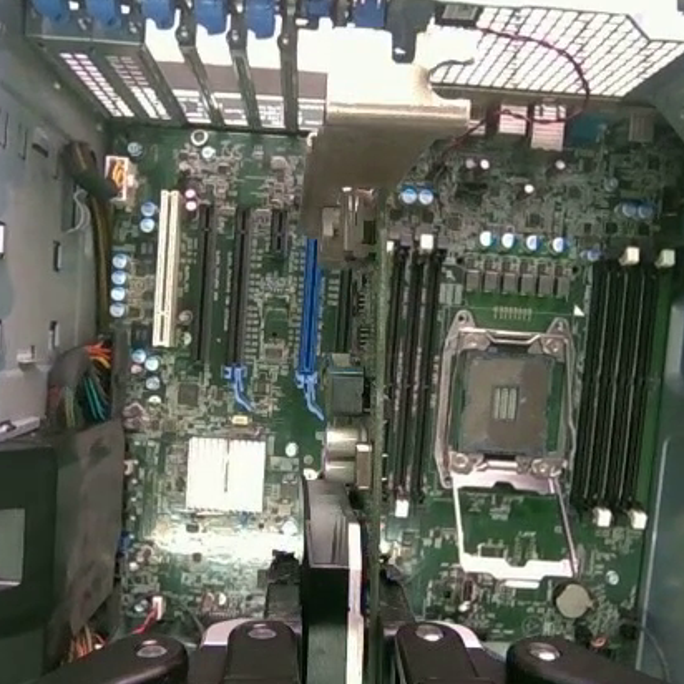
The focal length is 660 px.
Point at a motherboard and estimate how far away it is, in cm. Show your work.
Location: (515, 281)
Opposite edges: (124, 359), (658, 386)
Span in the image = √((658 − 124)² + (386 − 359)²) = 535 px
True span ≈ 30.7 cm
Depth = focal length × true span ÷ span in the image = 660 × 30.7 ÷ 535 = 37.9 cm
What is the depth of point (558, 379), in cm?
37.5
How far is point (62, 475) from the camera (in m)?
0.27
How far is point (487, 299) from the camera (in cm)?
37.3
